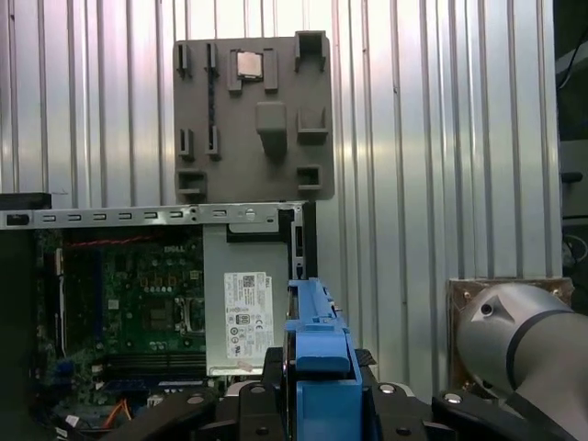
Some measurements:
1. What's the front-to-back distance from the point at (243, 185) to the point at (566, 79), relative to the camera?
760 millimetres.
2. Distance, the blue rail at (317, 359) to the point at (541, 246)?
491 millimetres.
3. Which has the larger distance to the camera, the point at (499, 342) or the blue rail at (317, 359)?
The point at (499, 342).
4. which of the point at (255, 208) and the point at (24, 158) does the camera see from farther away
The point at (24, 158).
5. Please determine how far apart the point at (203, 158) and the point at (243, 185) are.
63 millimetres.
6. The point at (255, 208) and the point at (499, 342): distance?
318 millimetres.
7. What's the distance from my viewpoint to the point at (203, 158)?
479 millimetres.
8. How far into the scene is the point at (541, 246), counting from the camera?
488 millimetres.
